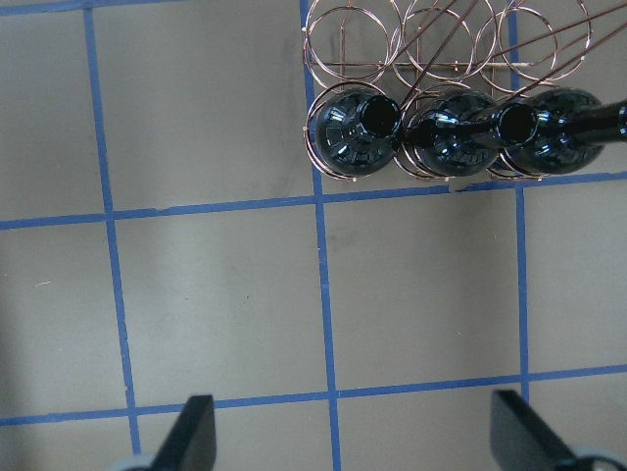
pixel of the bottle mouths = column 377, row 117
farther from camera (the spot at column 523, row 455 vs the spot at column 381, row 249) = spot at column 381, row 249
